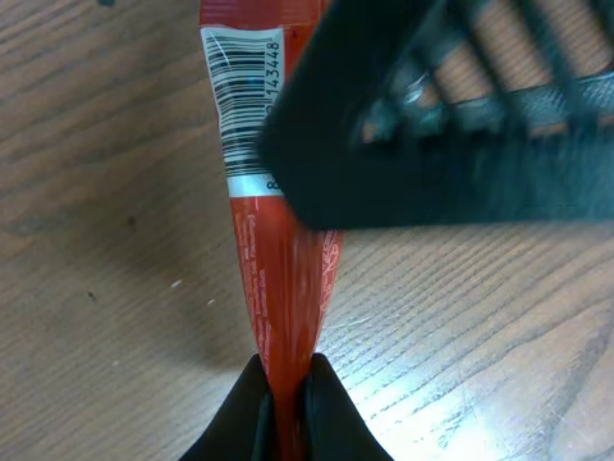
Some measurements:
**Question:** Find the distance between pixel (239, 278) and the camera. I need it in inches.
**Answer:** 7.5 inches

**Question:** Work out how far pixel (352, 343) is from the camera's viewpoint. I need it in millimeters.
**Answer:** 196 millimeters

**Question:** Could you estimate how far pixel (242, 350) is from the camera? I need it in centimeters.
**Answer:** 18.9 centimeters

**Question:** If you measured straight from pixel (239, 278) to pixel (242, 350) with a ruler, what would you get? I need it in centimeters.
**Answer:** 3.3 centimeters

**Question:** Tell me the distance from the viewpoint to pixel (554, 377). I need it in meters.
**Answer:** 0.207 meters

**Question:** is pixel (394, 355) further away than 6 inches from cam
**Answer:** yes

